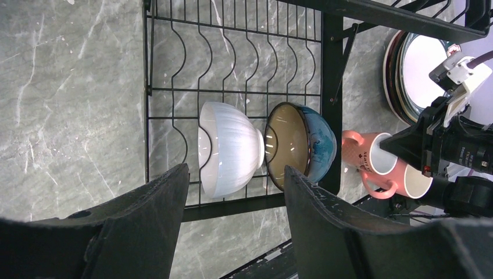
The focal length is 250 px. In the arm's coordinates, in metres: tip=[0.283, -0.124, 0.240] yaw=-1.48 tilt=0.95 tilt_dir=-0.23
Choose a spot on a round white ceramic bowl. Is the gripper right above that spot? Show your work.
Round white ceramic bowl: at (231, 152)
Going straight down, the gripper lands at: (177, 151)
Gap right in the picture: about 0.037 m
Gap up in the picture: about 0.005 m
Picture right, in the arm's axes = (cos(yaw), sin(yaw)) = (cos(-1.48), sin(-1.48)) = (0.091, -0.996)
Picture up, in the arm's axes = (-sin(yaw), cos(yaw)) = (0.996, 0.091)
Move = gap right * picture right + gap up * picture up = 0.037 * (0.091, -0.996) + 0.005 * (0.996, 0.091) = (0.008, -0.036) m
Target = tip + move = (0.283, -0.124) + (0.008, -0.036) = (0.291, -0.160) m
Distance to move = sqrt(0.008^2 + (-0.036)^2) = 0.037 m
Lined up (within 0.02 m)? 0.037 >= 0.02, so no
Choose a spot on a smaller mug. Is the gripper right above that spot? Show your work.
Smaller mug: at (363, 155)
Going straight down, the gripper lands at: (177, 151)
Gap right in the picture: about 0.280 m
Gap up in the picture: about -0.006 m
Picture right, in the arm's axes = (cos(yaw), sin(yaw)) = (cos(-1.48), sin(-1.48)) = (0.091, -0.996)
Picture up, in the arm's axes = (-sin(yaw), cos(yaw)) = (0.996, 0.091)
Move = gap right * picture right + gap up * picture up = 0.280 * (0.091, -0.996) + (-0.006) * (0.996, 0.091) = (0.020, -0.279) m
Target = tip + move = (0.283, -0.124) + (0.020, -0.279) = (0.303, -0.403) m
Distance to move = sqrt(0.020^2 + (-0.279)^2) = 0.280 m
Lined up (within 0.02 m)? 0.280 >= 0.02, so no
